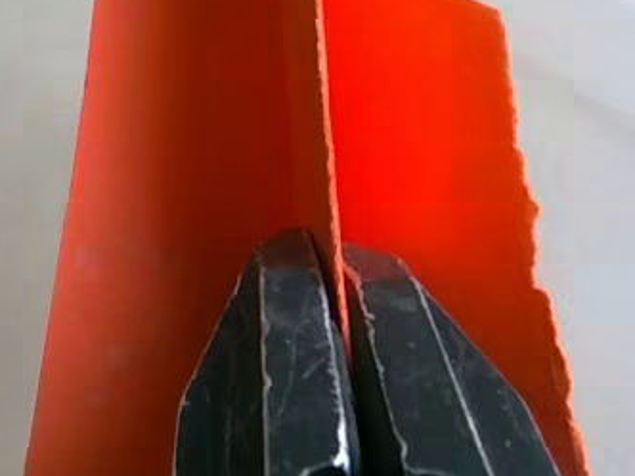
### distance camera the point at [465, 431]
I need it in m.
Roughly 0.066m

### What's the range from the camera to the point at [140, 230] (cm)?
Roughly 11.0cm

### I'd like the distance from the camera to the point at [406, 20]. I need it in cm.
Roughly 12.3cm

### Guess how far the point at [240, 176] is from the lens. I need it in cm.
Roughly 11.4cm

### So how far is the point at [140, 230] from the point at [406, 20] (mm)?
Roughly 56mm

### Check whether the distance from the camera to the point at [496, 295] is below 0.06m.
No

